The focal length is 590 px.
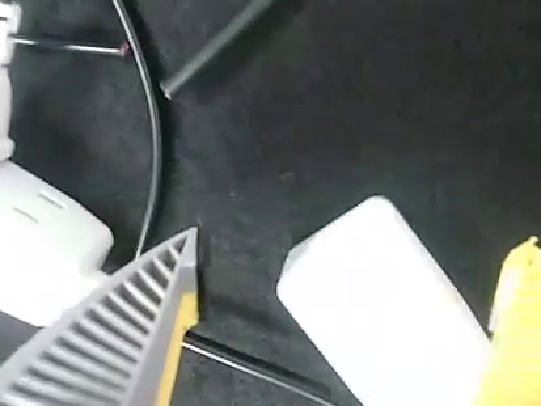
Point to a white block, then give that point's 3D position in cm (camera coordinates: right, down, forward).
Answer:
(379, 307), at (2.2, 2.1, 12.6)

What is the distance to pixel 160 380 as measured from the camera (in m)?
0.097

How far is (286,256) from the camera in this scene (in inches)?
5.93

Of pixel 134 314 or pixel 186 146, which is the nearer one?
pixel 134 314

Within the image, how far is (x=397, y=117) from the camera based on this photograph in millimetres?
142

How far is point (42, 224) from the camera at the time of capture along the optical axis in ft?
0.448

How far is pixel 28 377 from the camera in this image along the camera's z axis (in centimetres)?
8.5

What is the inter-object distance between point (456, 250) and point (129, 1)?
100 millimetres

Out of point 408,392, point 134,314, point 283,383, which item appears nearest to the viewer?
point 134,314

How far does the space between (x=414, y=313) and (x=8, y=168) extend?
100 mm

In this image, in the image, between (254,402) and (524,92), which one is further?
(254,402)

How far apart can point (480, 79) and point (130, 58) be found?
0.083 meters

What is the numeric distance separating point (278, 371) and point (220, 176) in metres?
0.052

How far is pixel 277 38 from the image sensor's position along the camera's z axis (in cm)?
14.1

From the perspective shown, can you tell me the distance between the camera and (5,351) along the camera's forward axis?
0.163 metres

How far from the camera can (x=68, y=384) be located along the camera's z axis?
0.281ft

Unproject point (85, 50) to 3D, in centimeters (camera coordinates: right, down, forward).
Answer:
(-4.6, -3.8, 14.5)

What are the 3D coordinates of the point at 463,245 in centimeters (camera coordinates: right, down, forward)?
(4.6, 1.0, 14.6)
